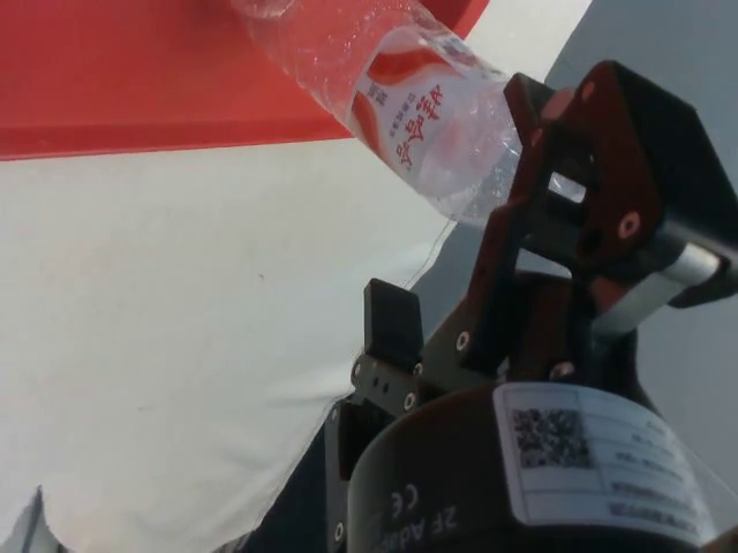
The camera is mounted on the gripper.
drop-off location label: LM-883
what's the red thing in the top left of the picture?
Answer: it looks like a red plastic tray or bin.
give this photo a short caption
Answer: robot gripper beside a plastic bottle
What depth does the camera see pixel (42,96) at (centimetres)? Tell me briefly.
Answer: The camera is 33.6cm from pixel (42,96).
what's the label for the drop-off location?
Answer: the drop-off location label is LM-883.
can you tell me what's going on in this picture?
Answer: a black robot gripper is next to a clear plastic bottle with a red and white label, over a white surface with a red tray or bin on it.
